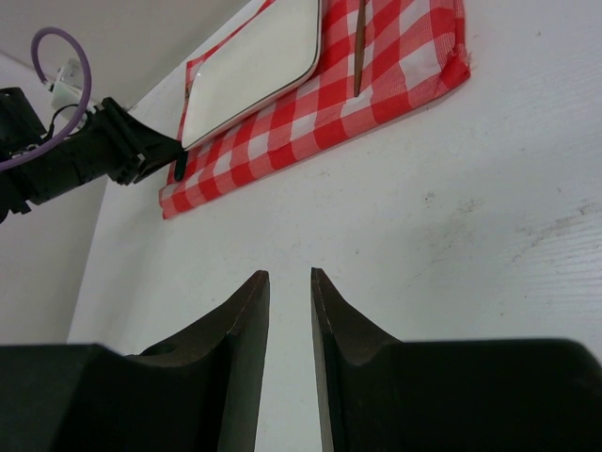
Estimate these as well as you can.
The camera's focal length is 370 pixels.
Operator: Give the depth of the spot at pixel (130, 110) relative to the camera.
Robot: Approximately 86.8 cm.
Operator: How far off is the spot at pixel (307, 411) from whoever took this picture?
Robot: 29.7 cm, roughly.
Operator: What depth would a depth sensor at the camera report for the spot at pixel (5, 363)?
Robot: Approximately 3.3 cm.
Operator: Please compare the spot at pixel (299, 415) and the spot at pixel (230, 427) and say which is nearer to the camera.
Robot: The spot at pixel (230, 427).
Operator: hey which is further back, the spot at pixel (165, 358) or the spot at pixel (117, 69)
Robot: The spot at pixel (117, 69) is farther.
